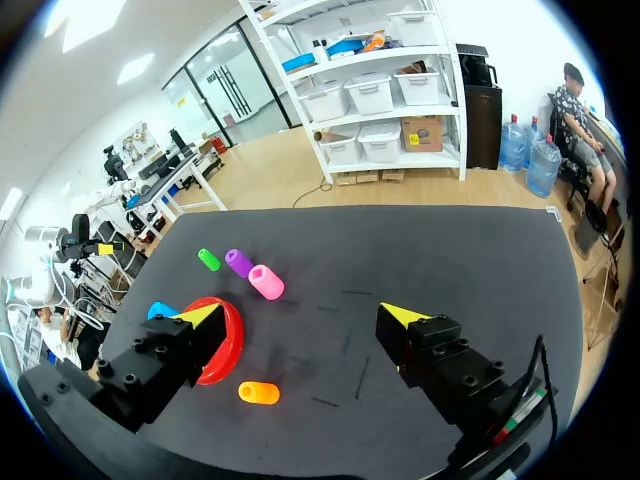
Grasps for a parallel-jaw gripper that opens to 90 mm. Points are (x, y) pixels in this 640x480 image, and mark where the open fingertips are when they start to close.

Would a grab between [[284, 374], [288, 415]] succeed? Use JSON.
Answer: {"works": false, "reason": "misses"}

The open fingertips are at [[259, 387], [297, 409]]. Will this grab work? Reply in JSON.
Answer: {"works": false, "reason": "finger_hits_object"}

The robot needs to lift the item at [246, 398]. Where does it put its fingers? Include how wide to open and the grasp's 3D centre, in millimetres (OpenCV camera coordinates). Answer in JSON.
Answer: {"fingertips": [[261, 410], [262, 376]], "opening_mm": 50, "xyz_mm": [-59, 206, 211]}

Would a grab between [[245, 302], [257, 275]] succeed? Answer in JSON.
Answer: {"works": false, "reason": "slips"}

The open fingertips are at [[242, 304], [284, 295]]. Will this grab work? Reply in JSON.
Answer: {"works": false, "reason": "slips"}

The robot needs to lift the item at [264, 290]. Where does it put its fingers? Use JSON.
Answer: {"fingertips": [[256, 296], [280, 271]]}

